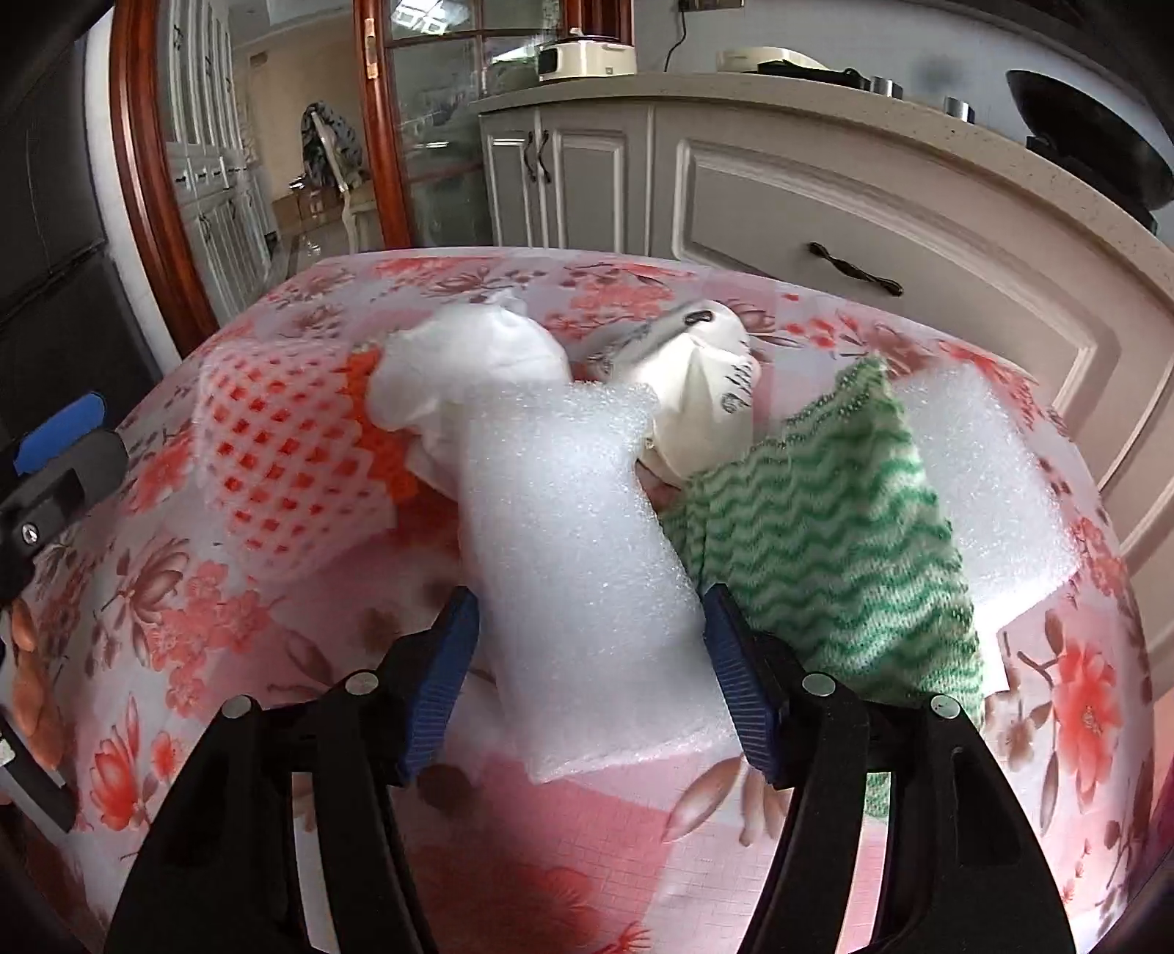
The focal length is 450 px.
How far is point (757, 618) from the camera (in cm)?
10.5
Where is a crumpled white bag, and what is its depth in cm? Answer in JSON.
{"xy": [470, 368], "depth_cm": 12.8}
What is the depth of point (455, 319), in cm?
12.8
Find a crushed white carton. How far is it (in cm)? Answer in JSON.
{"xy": [705, 397], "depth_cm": 15.7}
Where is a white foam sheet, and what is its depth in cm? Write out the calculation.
Location: (580, 558)
Opposite edges: (481, 605), (677, 558)
Apparent size = √((677 − 481)² + (605 − 558)²) = 202 px
Actual size ≈ 5.3 cm
Depth = focal length × actual size ÷ apparent size = 450 × 5.3 ÷ 202 = 11.8 cm
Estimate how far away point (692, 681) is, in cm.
10.0
